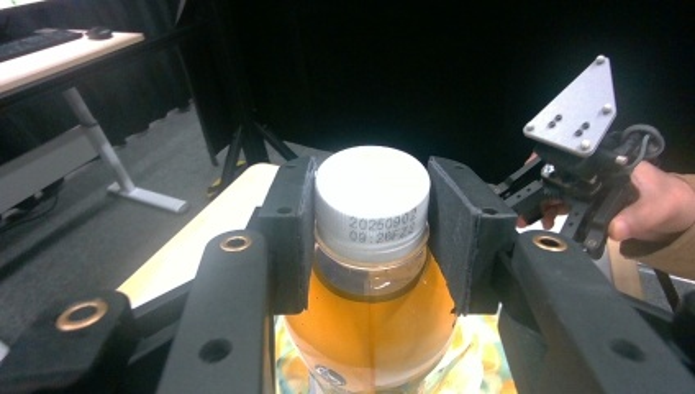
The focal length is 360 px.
Question: Can you tell how far the surface at (266,288) is from the camera? (in cm) Tell me briefly.
Answer: 6.3 centimetres.

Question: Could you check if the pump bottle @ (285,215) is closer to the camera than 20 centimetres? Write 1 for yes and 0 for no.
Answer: I don't see any pump bottle in this image.

